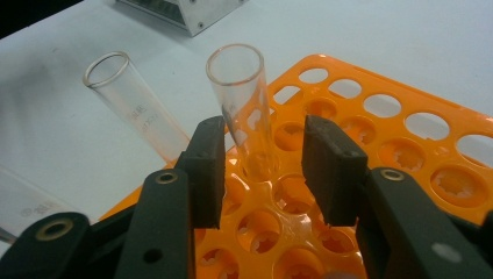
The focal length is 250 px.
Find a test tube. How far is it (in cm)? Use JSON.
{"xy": [113, 78], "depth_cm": 7.3}
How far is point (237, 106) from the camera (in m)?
0.07
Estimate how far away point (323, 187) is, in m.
0.08
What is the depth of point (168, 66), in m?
0.28
